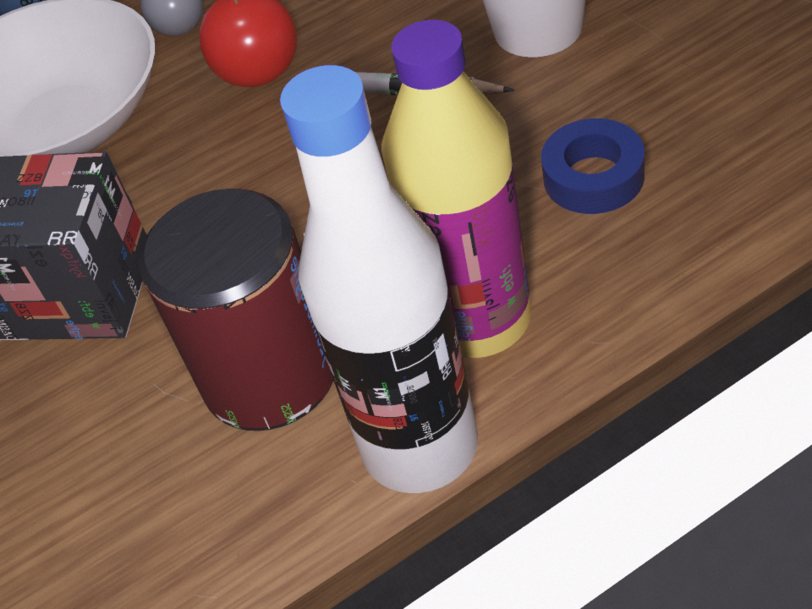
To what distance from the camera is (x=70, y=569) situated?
0.601 metres

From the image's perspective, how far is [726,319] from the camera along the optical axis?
2.095ft

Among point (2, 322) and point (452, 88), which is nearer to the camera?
point (452, 88)

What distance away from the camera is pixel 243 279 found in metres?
0.553

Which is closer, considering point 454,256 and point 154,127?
point 454,256

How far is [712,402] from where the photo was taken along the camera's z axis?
0.826 ft

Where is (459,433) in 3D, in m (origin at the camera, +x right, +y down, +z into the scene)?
(0.025, 0.061, 0.578)

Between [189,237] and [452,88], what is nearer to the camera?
[452,88]

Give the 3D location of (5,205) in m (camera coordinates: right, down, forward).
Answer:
(-0.213, -0.052, 0.652)

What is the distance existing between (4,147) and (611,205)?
398mm

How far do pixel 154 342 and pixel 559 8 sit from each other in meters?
0.317

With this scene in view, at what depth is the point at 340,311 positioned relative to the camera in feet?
1.614

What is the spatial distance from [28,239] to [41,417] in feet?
0.325

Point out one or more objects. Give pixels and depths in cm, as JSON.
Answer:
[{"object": "bottle", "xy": [459, 184], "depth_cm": 54.3}]

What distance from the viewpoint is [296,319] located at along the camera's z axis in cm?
58.7

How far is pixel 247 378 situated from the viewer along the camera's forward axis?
59.4cm

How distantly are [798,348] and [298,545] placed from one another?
374 millimetres

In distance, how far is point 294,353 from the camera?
1.960 feet
